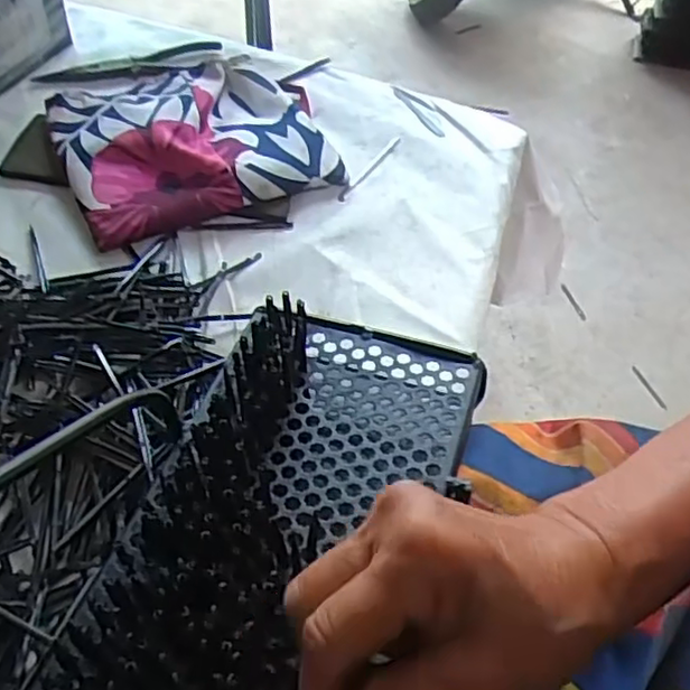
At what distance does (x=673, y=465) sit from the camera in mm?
287

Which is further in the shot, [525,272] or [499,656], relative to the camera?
[525,272]

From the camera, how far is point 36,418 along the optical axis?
47.0cm

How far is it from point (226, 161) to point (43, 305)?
0.20 metres

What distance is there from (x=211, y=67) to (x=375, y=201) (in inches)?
8.71

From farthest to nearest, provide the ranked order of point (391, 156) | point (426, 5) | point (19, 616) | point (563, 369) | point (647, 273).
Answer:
point (426, 5) > point (647, 273) > point (563, 369) > point (391, 156) > point (19, 616)

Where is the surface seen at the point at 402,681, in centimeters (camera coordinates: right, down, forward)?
(1.8, 10.7, 23.5)

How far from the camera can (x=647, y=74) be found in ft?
6.81

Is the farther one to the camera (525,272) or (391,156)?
(525,272)

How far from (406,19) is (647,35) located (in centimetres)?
70.1

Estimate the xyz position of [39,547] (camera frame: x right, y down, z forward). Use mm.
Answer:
(-174, 116, 421)

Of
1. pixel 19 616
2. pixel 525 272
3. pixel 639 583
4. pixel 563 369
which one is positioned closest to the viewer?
pixel 639 583

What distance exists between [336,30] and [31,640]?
2.17 m

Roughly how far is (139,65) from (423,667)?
71.7 cm

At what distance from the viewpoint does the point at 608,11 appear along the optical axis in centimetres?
236.3

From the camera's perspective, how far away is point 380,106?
764 mm

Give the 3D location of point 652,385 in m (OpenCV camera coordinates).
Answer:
(0.536, 0.071, 1.285)

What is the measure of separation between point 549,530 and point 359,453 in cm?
14.0

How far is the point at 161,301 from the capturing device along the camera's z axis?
1.833ft

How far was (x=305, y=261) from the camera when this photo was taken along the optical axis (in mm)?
592

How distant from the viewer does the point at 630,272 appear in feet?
4.90

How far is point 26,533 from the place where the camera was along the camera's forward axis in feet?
1.39

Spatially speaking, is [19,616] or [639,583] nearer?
[639,583]
